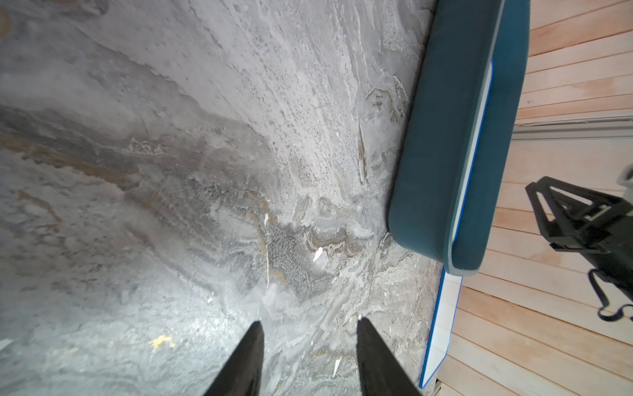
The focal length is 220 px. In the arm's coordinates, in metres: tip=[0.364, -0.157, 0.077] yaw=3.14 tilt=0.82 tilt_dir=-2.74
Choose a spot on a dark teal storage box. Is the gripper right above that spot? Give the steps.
Dark teal storage box: pixel (445, 137)
Spot straight below the gripper: (241, 276)
Gap right in the picture ≈ 0.182 m
Gap up in the picture ≈ 0.084 m
Picture right, in the arm's axes = (cos(yaw), sin(yaw)) = (cos(3.14), sin(3.14)) = (-1.000, 0.002)
Picture up, in the arm's axes = (-sin(yaw), cos(yaw)) = (-0.002, -1.000)
Move = gap right · picture right + gap up · picture up = 0.182 · (-1.000, 0.002) + 0.084 · (-0.002, -1.000) = (-0.182, -0.084) m
Target = tip + move = (0.364, -0.157) + (-0.182, -0.084) = (0.182, -0.241) m
Distance to move = √((-0.182)² + (-0.084)²) = 0.200 m
Lined up (within 0.02 m)? 0.200 ≥ 0.02, so no
